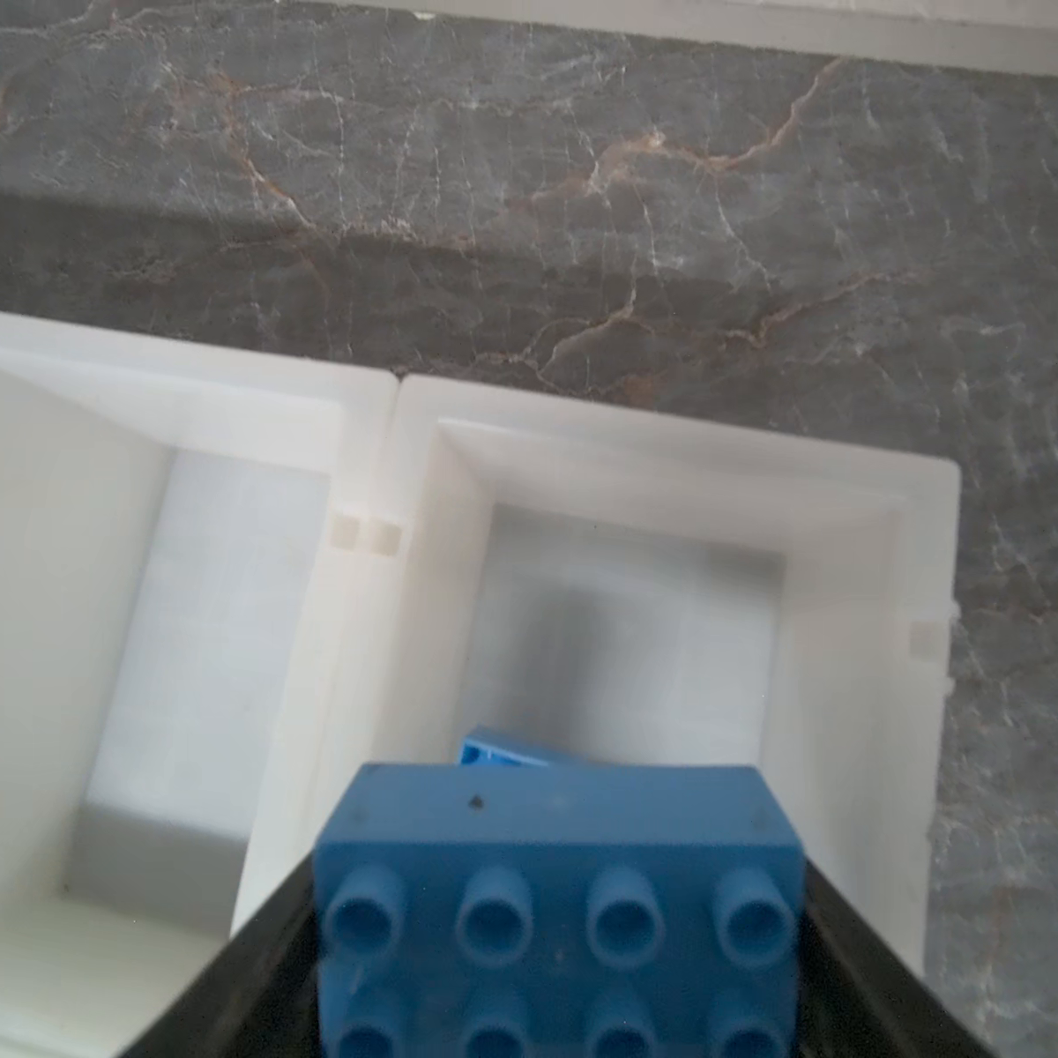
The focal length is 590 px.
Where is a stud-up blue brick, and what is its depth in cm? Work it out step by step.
Pixel: (582, 865)
Edge pixels: (319, 911), (800, 911)
Span in the image = 800 - 319 = 481 px
Physical span: about 5.4 cm
Distance from the camera = focal length * physical span / span in the image = 590 * 5.4 / 481 = 6.6 cm
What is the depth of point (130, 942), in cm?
18.2
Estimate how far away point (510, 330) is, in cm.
21.6
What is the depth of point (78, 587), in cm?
18.4
